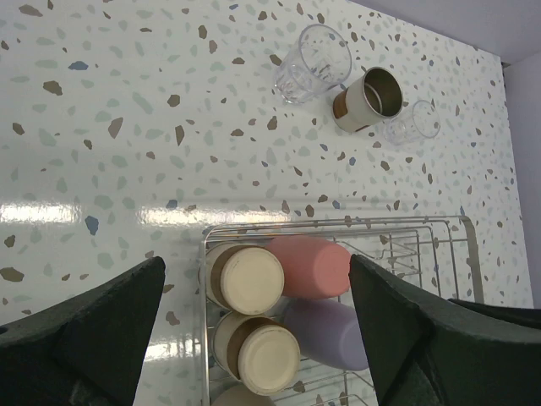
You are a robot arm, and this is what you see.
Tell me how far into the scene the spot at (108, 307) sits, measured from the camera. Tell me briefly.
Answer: Looking through the camera, the spot at (108, 307) is about 0.095 metres away.
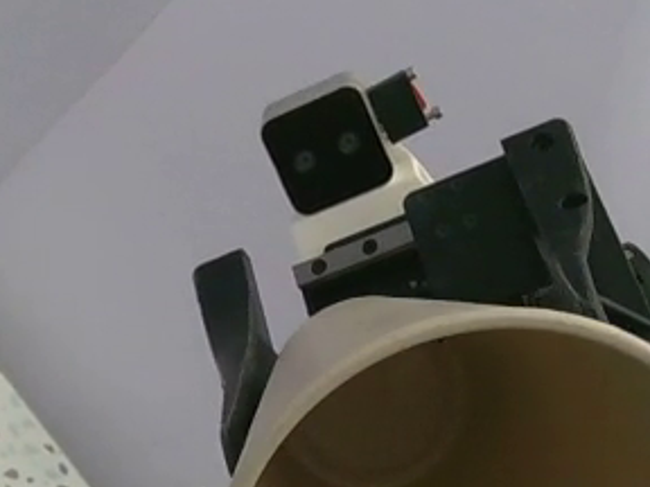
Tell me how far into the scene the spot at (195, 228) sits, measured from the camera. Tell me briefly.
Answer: Looking through the camera, the spot at (195, 228) is about 0.935 metres away.
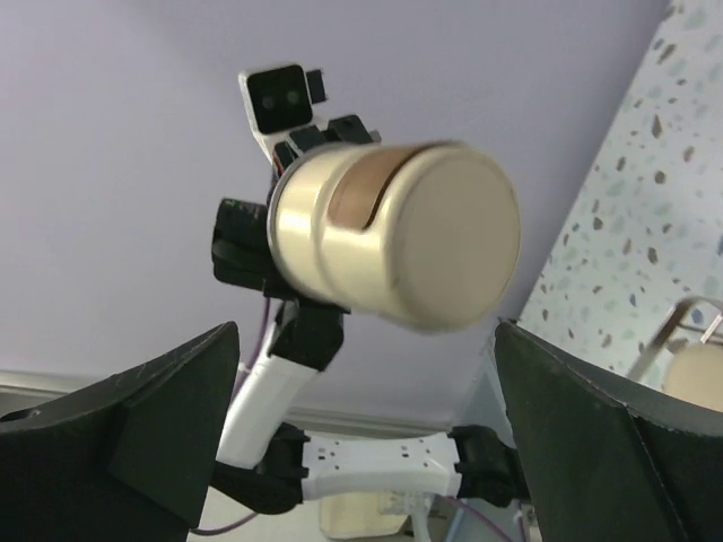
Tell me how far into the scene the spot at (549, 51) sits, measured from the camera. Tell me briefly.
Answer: Looking through the camera, the spot at (549, 51) is about 0.588 metres away.
